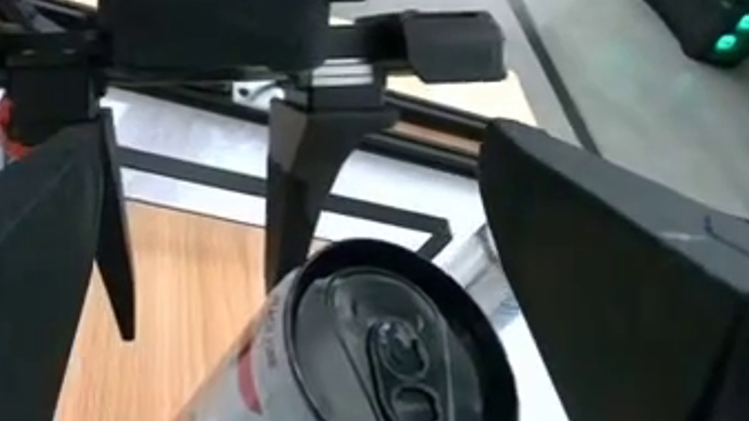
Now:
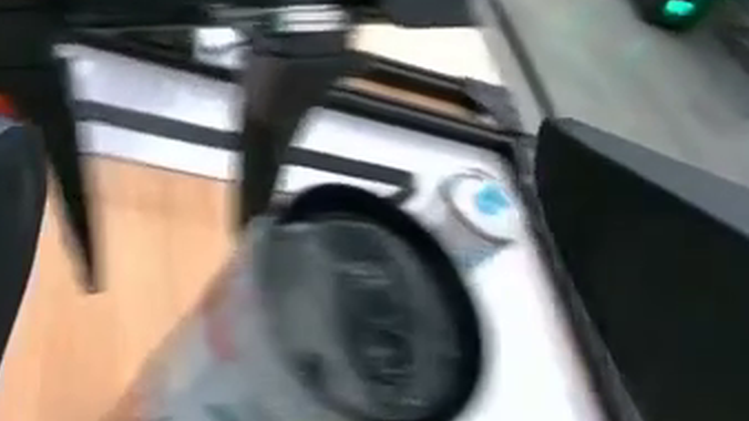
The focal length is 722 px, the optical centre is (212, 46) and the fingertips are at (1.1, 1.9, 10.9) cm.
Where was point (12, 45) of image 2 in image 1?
[53, 100]
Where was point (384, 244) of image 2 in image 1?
[413, 298]
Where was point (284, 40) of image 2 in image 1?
[315, 94]
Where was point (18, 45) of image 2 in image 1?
[59, 100]
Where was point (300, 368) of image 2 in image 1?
out of view
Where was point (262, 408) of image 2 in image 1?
out of view
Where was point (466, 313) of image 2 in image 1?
[501, 370]
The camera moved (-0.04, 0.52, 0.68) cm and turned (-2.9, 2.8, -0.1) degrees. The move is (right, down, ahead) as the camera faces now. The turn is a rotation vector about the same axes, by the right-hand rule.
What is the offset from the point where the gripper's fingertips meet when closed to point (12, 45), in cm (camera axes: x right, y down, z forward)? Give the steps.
Match in image 1: (53, 100)
Lens distortion: small
Without the rotation = (53, 100) rotated by (2.9, -2.8, 0.1) degrees = (16, 63)
Parallax in y = 63 - 45 = 18 px
Pixels from centre = 63 - 46 = 17 px
Depth = (focal length * move down - pixels from centre * move ahead) / parallax = (722 * 0.52 - 17 * 0.68) / 18 = (375.44 - 11.56) / 18 = 363.88 / 18 = 20.2 cm
Right of the camera = (x - centre x) * depth / focal length = (12 - 212) * 20.2 / 722 = -5.6 cm
Down from the camera = (y - centre y) * depth / focal length = (45 - 46) * 20.2 / 722 = 0.0 cm
From the fingertips = (right, down, depth) - fingertips = (-5.6, 0.0, 20.2) - (1.1, 1.9, 10.9) = (-6.7, -1.9, 9.3) cm
Between the fingers? no
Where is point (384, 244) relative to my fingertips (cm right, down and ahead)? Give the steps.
Match in image 1: (413, 298)
Lens distortion: small, but the point shifts too little to triangulate reliably
Depth: about 15.9 cm
Right of the camera = (x - centre x) * depth / focal length = (384 - 212) * 15.9 / 722 = 3.8 cm
Down from the camera = (y - centre y) * depth / focal length = (244 - 46) * 15.9 / 722 = 4.4 cm
From the fingertips = (right, down, depth) - fingertips = (3.8, 4.4, 15.9) - (1.1, 1.9, 10.9) = (2.7, 2.5, 5.0) cm
Between the fingers? no
